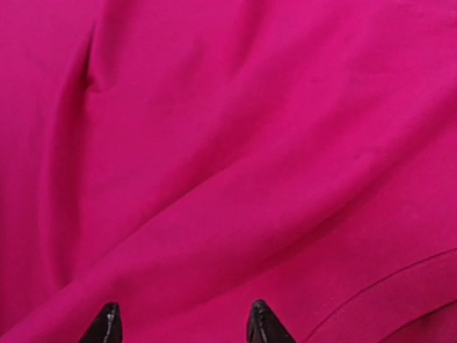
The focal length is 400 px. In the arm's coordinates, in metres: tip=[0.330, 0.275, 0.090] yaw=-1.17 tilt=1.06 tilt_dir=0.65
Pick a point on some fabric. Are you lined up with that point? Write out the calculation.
Fabric: at (183, 137)
Spot straight below the gripper: (243, 324)
Offset right in the image ≈ -0.021 m
Offset up in the image ≈ 0.088 m
Image right, in the arm's axes = (cos(yaw), sin(yaw)) = (cos(-1.17), sin(-1.17)) = (0.390, -0.921)
Image up, in the arm's axes = (-sin(yaw), cos(yaw)) = (0.921, 0.390)
Move = offset right × image right + offset up × image up = -0.021 × (0.390, -0.921) + 0.088 × (0.921, 0.390) = (0.073, 0.054) m
Target = tip + move = (0.330, 0.275) + (0.073, 0.054) = (0.403, 0.329) m
Length of the move = √(0.073² + 0.054²) = 0.091 m
Lined up (within 0.02 m)? 0.091 ≥ 0.02, so no
